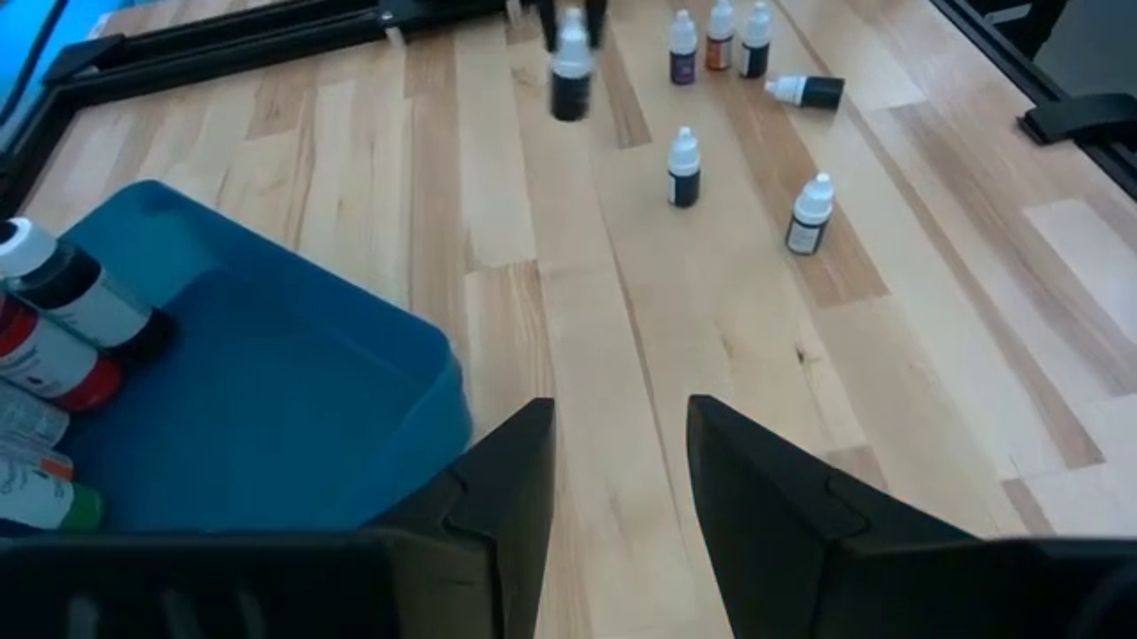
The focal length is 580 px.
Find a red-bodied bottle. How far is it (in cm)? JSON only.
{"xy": [48, 362], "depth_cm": 29.2}
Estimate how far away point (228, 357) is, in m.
0.332
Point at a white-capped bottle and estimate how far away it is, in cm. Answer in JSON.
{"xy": [755, 34], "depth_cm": 38.3}
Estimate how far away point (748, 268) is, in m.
0.315
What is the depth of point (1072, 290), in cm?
27.9
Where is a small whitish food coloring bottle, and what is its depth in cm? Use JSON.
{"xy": [814, 201], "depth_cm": 28.6}
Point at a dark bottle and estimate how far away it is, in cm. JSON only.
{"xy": [57, 276], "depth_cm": 28.1}
